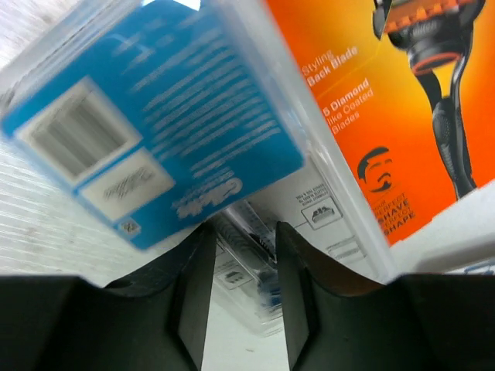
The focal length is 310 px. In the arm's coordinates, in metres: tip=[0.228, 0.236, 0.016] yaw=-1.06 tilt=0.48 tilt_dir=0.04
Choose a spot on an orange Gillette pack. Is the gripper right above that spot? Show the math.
Orange Gillette pack: at (397, 73)
Going straight down, the gripper lands at: (240, 222)
Gap right in the picture ≈ 0.064 m
Gap up in the picture ≈ 0.070 m
Picture right, in the arm's axes = (cos(yaw), sin(yaw)) = (cos(-1.06), sin(-1.06)) = (0.489, -0.872)
Picture up, in the arm's axes = (-sin(yaw), cos(yaw)) = (0.872, 0.489)
Move = gap right * picture right + gap up * picture up = 0.064 * (0.489, -0.872) + 0.070 * (0.872, 0.489) = (0.092, -0.022) m
Goal = tip + move = (0.228, 0.236) + (0.092, -0.022) = (0.320, 0.214) m
Length of the move = sqrt(0.092^2 + (-0.022)^2) = 0.095 m
Lined up (within 0.02 m)? 0.095 >= 0.02, so no
